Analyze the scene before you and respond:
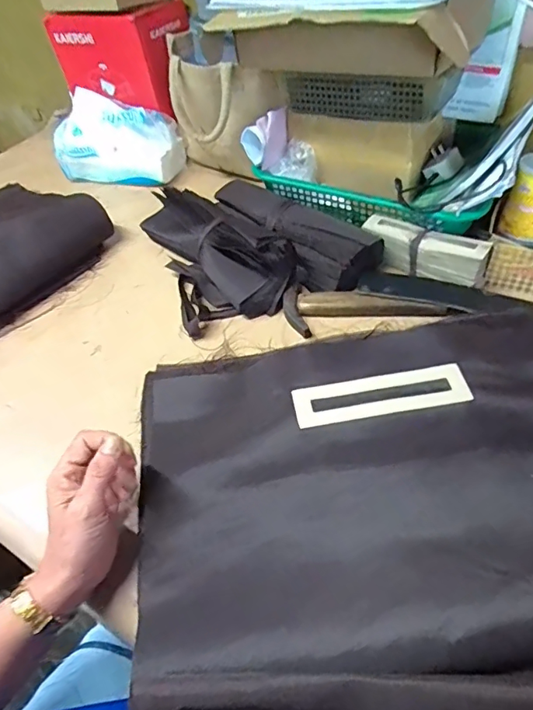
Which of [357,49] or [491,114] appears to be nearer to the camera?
[357,49]

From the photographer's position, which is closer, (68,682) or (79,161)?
(68,682)

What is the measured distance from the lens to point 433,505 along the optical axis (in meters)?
0.387

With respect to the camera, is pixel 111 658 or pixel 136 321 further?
pixel 136 321

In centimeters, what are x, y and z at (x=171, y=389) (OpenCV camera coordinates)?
(-9.9, 3.6, 49.9)

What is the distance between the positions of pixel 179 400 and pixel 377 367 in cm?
20.0

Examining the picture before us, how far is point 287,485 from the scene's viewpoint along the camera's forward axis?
16.20 inches

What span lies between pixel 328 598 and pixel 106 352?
394 millimetres

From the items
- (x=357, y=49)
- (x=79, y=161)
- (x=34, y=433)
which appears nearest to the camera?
(x=34, y=433)

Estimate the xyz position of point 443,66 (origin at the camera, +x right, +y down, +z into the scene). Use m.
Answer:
(0.199, -0.326, 0.543)

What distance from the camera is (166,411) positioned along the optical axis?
484mm

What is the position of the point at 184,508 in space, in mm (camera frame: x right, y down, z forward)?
(-70, 131, 410)

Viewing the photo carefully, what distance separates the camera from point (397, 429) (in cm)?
42.9

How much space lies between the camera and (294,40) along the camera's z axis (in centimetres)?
61.9

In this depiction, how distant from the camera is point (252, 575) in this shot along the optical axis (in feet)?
1.223

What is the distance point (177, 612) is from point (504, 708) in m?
0.220

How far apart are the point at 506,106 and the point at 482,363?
475 millimetres

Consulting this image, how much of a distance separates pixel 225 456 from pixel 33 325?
37.0 centimetres

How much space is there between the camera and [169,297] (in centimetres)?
65.4

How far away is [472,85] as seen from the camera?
694 mm

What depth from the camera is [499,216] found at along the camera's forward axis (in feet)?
2.128

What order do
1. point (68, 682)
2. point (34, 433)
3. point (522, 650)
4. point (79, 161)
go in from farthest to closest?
point (79, 161) → point (34, 433) → point (68, 682) → point (522, 650)

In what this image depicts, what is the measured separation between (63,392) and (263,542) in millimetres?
314
